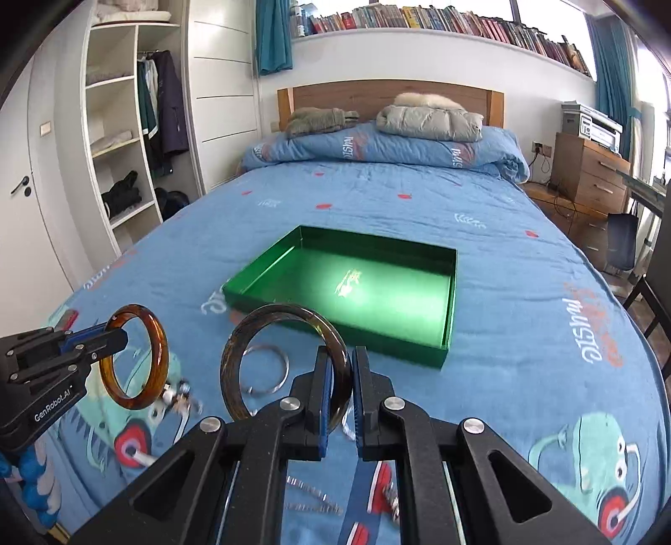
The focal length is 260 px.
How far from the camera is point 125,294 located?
1.357 feet

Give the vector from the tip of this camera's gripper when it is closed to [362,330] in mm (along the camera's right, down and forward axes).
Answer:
(20, 10, 139)

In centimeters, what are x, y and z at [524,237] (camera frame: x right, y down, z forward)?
(46.1, -12.3, 52.4)

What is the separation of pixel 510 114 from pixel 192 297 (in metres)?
1.978

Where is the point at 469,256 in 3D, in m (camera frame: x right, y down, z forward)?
(0.244, -0.057, 0.448)

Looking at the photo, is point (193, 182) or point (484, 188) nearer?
point (484, 188)

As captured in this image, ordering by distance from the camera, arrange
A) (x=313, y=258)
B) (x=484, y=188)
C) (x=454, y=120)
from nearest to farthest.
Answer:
1. (x=313, y=258)
2. (x=484, y=188)
3. (x=454, y=120)

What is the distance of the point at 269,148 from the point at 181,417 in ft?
4.637

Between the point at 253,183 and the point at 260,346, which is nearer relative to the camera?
the point at 260,346

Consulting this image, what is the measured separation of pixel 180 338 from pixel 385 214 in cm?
51.8

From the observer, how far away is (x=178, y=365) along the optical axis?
277mm

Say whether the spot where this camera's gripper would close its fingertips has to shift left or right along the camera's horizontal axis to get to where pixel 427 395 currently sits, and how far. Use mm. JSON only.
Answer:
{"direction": "right", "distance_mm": 85}

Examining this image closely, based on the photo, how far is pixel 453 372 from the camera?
251 millimetres

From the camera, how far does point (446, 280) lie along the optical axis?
38.5 cm

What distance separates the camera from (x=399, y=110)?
1063mm

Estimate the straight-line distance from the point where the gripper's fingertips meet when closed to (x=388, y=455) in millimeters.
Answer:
70

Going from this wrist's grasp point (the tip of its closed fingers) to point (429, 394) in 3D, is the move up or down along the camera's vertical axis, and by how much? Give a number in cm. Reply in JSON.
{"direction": "down", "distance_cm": 7.3}

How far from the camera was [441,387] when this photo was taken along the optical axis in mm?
239

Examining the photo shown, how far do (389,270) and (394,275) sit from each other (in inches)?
0.61

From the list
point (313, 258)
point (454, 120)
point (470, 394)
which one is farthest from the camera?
point (454, 120)

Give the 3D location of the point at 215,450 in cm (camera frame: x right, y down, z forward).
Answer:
(-3.2, 4.2, 5.1)

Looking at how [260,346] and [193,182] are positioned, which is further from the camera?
[193,182]

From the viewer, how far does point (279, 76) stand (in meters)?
1.431

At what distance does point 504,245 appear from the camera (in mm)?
487

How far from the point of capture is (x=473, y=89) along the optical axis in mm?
1132

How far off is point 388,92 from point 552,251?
1.474 meters

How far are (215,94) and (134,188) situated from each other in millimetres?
789
